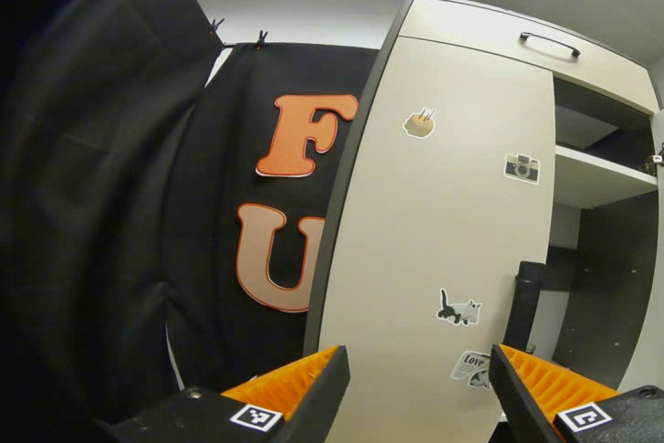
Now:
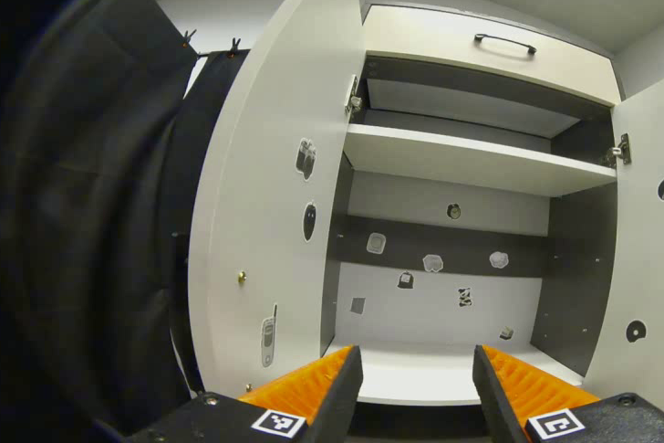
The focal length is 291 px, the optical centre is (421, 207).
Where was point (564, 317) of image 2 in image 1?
[592, 332]
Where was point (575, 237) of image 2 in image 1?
[605, 250]
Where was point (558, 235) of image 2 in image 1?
[588, 248]
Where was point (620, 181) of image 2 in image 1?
[661, 189]
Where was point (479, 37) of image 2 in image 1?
[524, 36]
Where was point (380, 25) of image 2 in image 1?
[423, 18]
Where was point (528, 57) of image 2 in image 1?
[573, 58]
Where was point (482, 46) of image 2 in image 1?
[528, 44]
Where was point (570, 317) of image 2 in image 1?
[600, 332]
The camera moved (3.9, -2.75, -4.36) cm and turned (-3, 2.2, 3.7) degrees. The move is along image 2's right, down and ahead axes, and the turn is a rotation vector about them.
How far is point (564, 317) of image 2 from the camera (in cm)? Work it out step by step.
In image 1: (592, 332)
Lens distortion: too large to triangulate
Depth by eye ≈ 56.1 cm
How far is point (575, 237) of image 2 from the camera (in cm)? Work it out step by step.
In image 1: (605, 250)
Lens distortion: too large to triangulate
Depth by eye ≈ 59.4 cm
